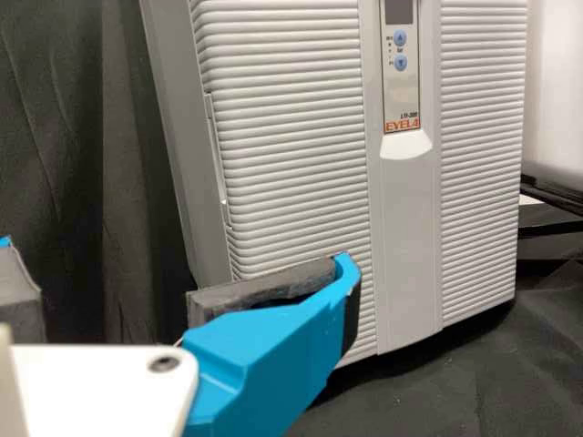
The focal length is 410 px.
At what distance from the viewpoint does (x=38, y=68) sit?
1.615ft

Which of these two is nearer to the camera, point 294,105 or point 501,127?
point 294,105

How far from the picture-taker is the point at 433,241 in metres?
0.393

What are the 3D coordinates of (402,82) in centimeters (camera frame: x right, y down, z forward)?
(9.6, -11.2, 34.8)

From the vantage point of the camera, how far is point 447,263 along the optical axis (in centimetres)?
40.7

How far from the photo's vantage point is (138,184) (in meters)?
0.541

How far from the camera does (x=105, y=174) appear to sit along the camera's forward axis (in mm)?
533

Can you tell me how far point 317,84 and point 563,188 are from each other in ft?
0.931

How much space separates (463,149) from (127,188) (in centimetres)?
40.5

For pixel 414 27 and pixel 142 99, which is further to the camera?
pixel 142 99

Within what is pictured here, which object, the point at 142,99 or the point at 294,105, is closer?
the point at 294,105

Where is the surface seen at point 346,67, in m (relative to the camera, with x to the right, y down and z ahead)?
(0.046, -0.117, 0.327)

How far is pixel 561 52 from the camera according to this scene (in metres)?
0.385

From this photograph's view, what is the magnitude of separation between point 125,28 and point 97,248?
0.281 metres

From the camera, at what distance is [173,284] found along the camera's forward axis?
570 millimetres

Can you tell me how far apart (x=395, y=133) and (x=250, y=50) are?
14.2 cm

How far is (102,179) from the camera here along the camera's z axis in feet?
1.752

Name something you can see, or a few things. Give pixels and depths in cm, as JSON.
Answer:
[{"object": "narrow recessed grip", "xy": [219, 164], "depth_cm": 31.7}, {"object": "incubator door", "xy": [291, 137], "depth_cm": 32.1}]
